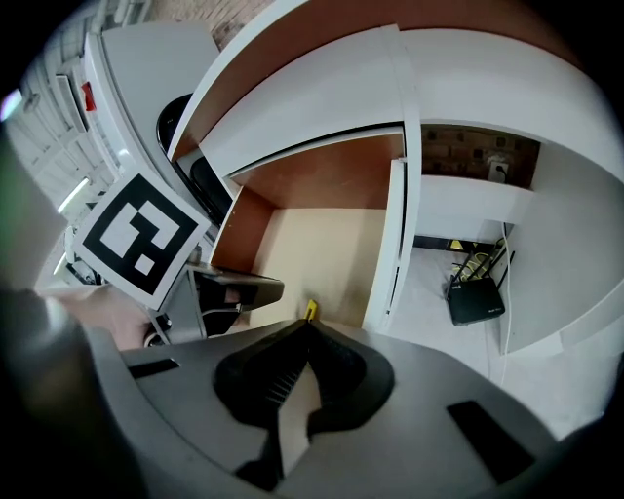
**Say the depth of the point at (370, 214).**
around 21.9 centimeters

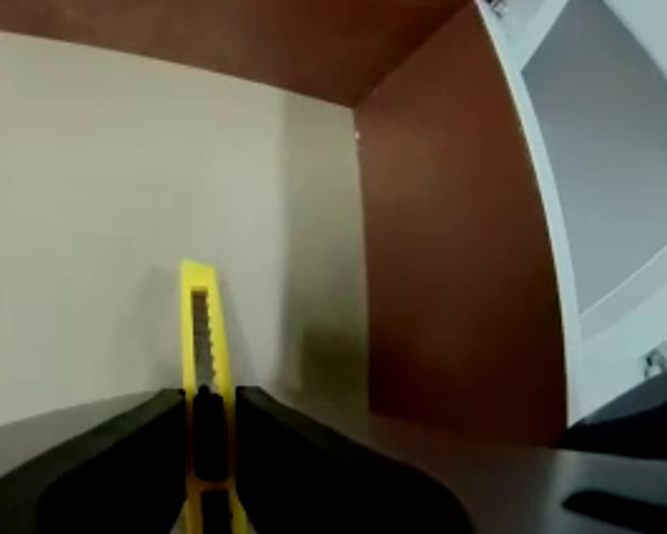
**Say the depth of the point at (307, 189).**
around 18.7 centimeters

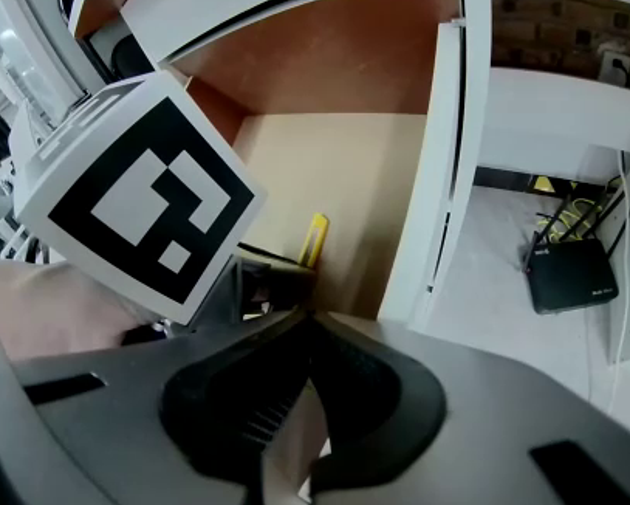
**Say the depth of the point at (192, 10).**
around 10.6 centimeters

